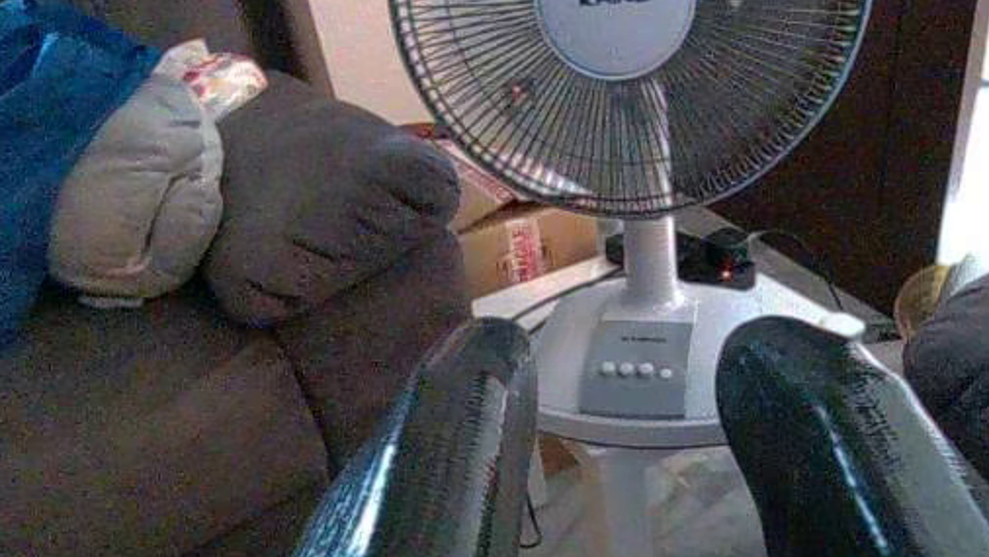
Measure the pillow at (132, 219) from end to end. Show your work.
Physical size ≈ 23.4 cm
Edge pixels: (94, 296), (193, 99)
Size in pixels = √((193 − 94)² + (296 − 99)²) = 220 px
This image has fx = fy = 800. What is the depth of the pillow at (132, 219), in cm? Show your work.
Distance from the camera = focal length × physical size ÷ size in pixels = 800 × 23.4 ÷ 220 = 85.1 cm
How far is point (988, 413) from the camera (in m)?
0.458
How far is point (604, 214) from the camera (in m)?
0.637
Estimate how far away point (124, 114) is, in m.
0.808
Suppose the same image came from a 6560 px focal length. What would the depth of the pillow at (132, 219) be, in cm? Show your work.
Distance from the camera = focal length × physical size ÷ size in pixels = 6560 × 23.4 ÷ 220 = 697.7 cm
